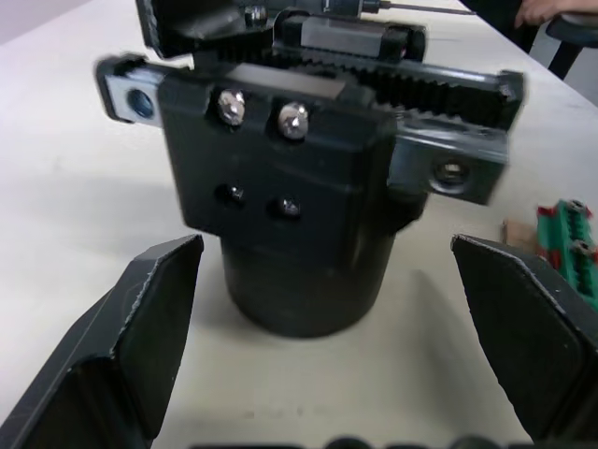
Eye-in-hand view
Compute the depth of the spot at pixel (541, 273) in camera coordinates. 7.0 cm
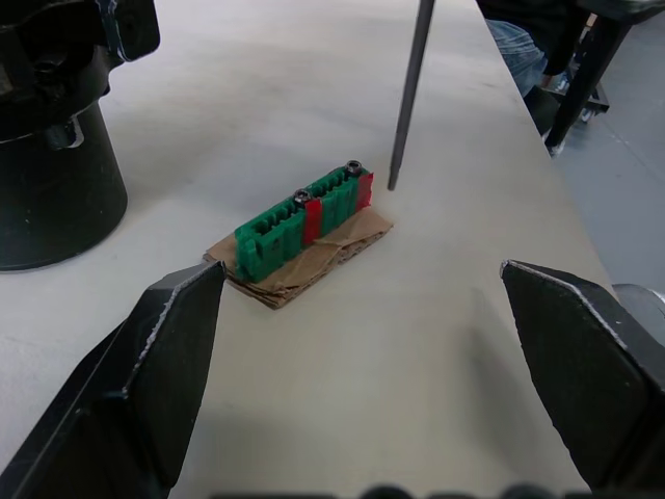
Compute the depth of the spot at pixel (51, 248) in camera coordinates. 10.6 cm
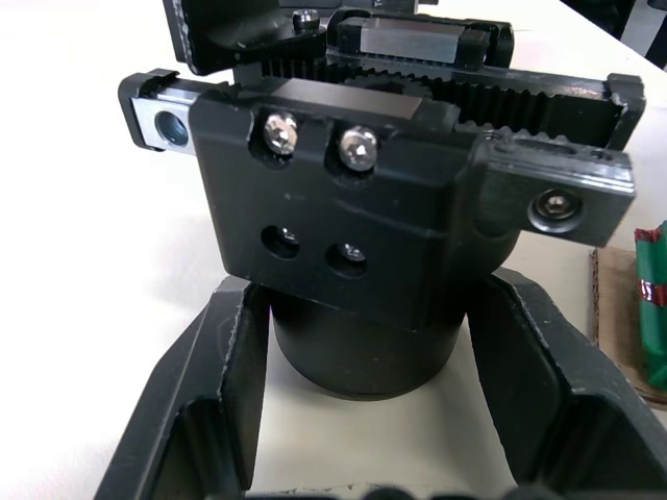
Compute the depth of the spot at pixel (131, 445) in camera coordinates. 5.3 cm
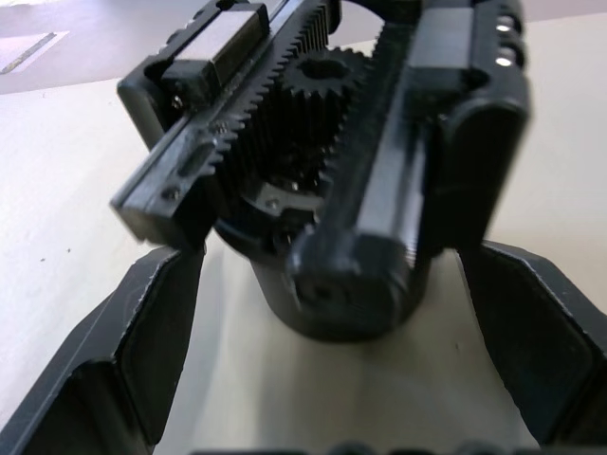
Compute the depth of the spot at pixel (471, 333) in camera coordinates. 9.2 cm
